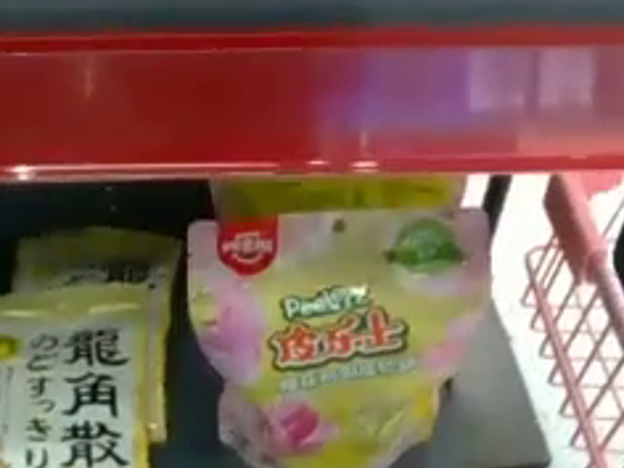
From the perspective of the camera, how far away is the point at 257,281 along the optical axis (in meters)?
0.482

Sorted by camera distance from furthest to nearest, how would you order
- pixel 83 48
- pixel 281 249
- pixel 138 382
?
1. pixel 138 382
2. pixel 281 249
3. pixel 83 48

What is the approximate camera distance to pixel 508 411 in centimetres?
116.9

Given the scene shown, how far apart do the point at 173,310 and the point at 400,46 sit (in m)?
0.461

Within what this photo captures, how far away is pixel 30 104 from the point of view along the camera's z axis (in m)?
0.224

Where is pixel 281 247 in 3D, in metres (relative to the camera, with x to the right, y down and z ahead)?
(-0.018, 0.008, 0.481)

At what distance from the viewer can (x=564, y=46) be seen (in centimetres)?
23.3

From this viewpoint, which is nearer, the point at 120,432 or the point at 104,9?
the point at 104,9

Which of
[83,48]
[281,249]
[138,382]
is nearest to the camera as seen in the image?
[83,48]

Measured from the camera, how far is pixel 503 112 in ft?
0.781

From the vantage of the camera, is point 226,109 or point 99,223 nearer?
point 226,109

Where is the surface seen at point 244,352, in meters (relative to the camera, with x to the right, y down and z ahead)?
(-0.039, 0.069, 0.497)

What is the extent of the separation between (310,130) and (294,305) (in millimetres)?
260

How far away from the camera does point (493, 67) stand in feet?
0.765

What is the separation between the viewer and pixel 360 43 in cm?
22.8

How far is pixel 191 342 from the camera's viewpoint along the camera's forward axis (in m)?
0.638

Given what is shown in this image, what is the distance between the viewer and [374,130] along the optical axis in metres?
0.237

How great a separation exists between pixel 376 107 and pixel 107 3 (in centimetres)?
7.5

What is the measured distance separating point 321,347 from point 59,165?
29.2 cm

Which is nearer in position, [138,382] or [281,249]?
[281,249]

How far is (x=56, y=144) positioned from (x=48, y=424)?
0.380 meters

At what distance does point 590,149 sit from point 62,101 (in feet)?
0.465

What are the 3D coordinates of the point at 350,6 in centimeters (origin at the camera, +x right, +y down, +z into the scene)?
(0.9, -5.8, 22.6)
